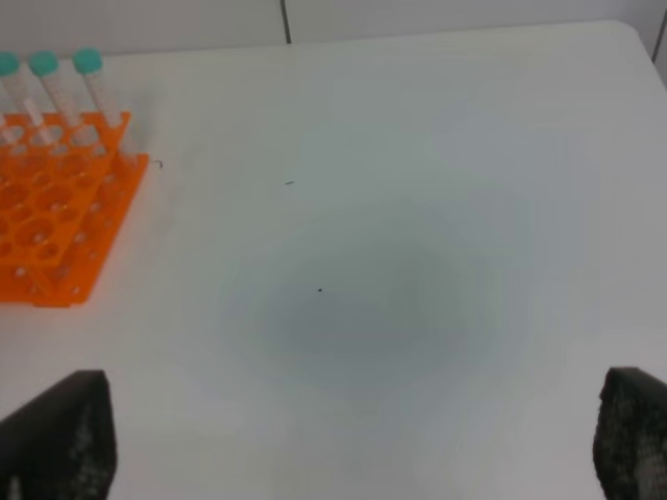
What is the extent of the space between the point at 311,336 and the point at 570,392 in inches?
6.98

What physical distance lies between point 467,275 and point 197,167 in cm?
27.6

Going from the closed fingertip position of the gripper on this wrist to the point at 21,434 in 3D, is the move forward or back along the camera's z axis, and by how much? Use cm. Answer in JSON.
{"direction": "back", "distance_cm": 2.9}

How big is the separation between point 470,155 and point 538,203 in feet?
0.27

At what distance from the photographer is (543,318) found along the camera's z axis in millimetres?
450

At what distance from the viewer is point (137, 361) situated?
0.45 m

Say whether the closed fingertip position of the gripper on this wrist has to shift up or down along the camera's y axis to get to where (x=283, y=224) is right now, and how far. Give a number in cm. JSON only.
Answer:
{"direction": "up", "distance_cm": 5.6}

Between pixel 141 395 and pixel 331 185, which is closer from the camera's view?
pixel 141 395

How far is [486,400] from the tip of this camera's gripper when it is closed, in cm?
31.2

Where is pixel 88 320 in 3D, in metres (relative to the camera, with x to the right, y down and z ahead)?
(-0.184, 0.050, 0.480)

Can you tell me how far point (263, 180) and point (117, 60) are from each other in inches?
11.60

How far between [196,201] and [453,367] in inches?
10.78

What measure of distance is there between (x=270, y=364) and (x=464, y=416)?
136mm

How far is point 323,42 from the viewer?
73.8cm

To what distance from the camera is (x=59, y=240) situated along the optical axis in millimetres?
471

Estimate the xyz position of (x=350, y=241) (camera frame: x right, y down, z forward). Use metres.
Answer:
(0.016, -0.011, 0.515)

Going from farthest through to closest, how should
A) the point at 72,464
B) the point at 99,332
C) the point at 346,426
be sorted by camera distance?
the point at 99,332 → the point at 346,426 → the point at 72,464

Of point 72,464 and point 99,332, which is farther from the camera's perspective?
point 99,332

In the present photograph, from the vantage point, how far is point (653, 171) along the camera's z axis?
1.789 ft

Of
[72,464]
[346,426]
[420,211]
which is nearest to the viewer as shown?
[72,464]

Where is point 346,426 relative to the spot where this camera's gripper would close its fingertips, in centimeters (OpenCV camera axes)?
(0.5, 8.0, 28.5)

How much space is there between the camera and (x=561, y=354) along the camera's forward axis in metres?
0.43

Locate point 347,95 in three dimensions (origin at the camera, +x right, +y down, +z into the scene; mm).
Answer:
(17, -166, 657)

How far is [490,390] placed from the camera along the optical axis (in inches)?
16.31

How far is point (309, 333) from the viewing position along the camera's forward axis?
45.5cm

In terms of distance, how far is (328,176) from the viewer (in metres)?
0.57

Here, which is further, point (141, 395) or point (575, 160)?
point (575, 160)
